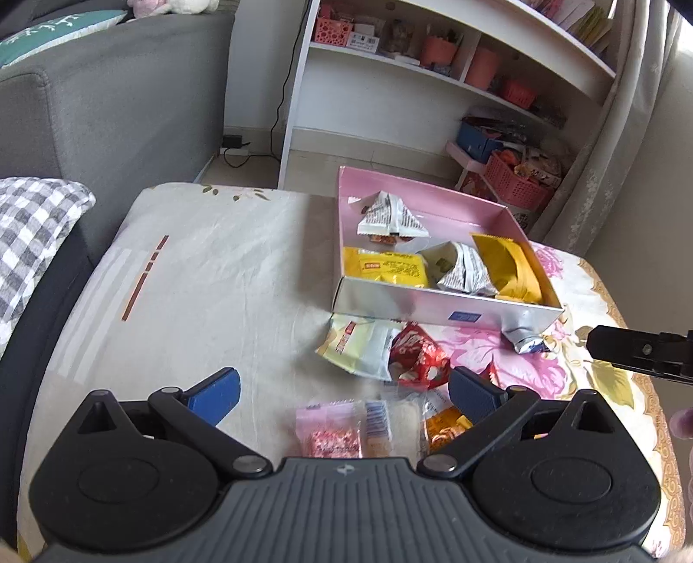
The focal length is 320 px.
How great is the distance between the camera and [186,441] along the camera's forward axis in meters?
0.066

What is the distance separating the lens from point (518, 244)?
1.284ft

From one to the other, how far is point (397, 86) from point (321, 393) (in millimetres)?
1131

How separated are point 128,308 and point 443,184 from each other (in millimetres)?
1263

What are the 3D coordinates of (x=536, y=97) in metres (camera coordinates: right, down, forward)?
(0.695, -0.680, 0.891)

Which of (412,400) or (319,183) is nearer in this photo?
(412,400)

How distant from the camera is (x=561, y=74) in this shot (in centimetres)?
59.7

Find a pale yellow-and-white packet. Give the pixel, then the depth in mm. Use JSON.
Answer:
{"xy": [356, 346], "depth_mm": 243}

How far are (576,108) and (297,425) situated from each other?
4.309 ft

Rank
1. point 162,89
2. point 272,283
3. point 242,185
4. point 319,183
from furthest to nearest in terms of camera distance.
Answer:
point 319,183
point 242,185
point 162,89
point 272,283

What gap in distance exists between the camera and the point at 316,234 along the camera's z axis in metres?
0.353

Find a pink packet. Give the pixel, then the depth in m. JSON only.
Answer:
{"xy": [331, 433], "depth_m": 0.192}

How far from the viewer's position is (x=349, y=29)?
2.378 ft

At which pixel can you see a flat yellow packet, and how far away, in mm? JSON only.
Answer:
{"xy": [384, 266], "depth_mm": 303}

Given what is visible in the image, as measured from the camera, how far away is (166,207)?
13.00 inches

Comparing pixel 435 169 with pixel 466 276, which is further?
pixel 435 169

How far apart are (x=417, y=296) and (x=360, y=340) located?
63 mm

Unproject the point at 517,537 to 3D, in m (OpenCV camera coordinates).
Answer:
(0.029, 0.042, 0.036)

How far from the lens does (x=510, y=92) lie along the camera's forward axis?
0.869 meters

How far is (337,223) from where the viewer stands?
12.52 inches
